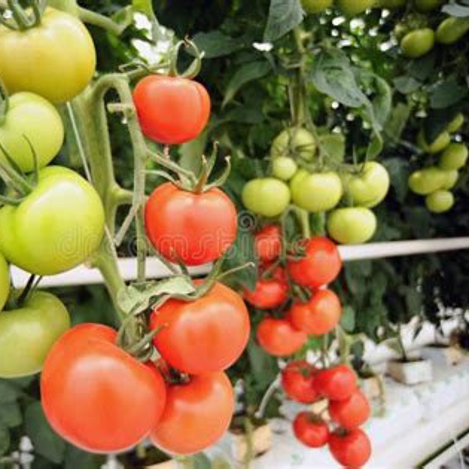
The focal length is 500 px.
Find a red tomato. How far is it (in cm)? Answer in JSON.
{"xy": [100, 392], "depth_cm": 27.9}
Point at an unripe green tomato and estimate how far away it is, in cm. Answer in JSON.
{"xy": [20, 337], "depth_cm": 29.7}
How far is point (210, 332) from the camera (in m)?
0.30
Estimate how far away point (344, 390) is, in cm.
80.6
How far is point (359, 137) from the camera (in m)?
1.00
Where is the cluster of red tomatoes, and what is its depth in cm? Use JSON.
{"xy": [302, 295], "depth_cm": 75.3}
